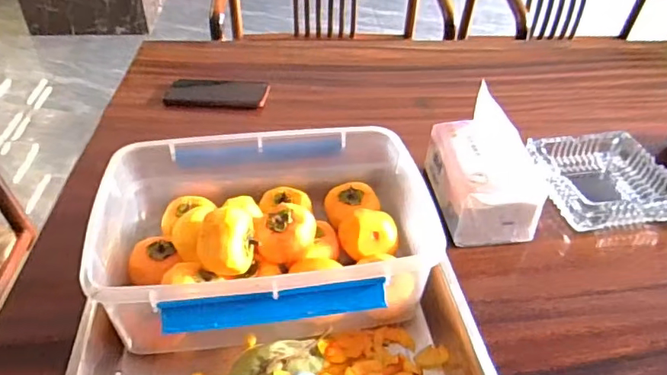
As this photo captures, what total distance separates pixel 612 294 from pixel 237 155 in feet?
1.433

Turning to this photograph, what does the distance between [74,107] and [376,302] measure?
2161 millimetres

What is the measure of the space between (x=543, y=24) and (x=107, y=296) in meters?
1.753

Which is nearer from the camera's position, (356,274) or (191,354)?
(356,274)

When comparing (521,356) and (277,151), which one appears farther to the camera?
(277,151)

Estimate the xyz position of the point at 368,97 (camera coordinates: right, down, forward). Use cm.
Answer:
(6.1, -15.8, 90.3)

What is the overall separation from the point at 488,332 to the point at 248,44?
73.9cm

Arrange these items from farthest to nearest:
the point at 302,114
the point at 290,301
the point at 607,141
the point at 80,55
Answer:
the point at 80,55, the point at 302,114, the point at 607,141, the point at 290,301

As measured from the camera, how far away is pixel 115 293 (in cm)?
41.3

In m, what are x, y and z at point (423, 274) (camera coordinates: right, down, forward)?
(0.084, 0.081, 0.484)

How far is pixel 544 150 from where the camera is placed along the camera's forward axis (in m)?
0.694

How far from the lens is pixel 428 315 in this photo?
513 mm

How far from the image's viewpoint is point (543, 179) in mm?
670

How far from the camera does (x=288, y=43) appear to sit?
106.5cm

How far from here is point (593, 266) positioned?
60.4cm

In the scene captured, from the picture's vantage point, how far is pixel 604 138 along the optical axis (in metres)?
0.725

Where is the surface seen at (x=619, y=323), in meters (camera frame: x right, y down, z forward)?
(0.289, 0.138, 0.522)

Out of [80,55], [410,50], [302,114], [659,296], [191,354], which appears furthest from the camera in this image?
[80,55]

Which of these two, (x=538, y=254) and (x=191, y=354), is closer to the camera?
(x=191, y=354)

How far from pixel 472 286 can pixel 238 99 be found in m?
0.487

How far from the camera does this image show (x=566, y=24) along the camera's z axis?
173.5 cm

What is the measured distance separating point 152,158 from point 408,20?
1.339 metres

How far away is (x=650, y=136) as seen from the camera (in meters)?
0.828
